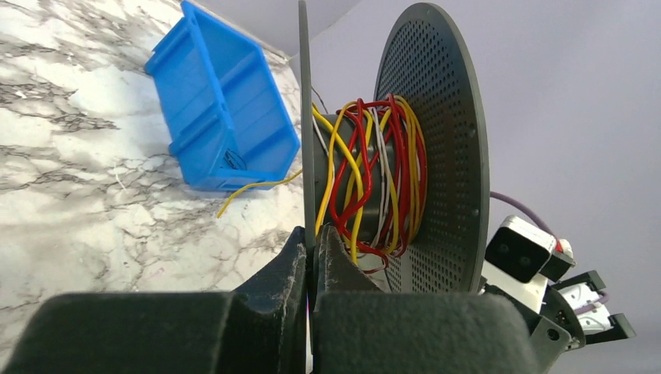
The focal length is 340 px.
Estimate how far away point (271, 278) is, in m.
0.087
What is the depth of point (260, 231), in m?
0.534
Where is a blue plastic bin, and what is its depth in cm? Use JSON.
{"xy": [214, 122], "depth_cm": 41.2}
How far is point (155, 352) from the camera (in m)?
0.030
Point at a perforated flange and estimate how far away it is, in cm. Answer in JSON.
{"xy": [425, 69], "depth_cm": 17.2}
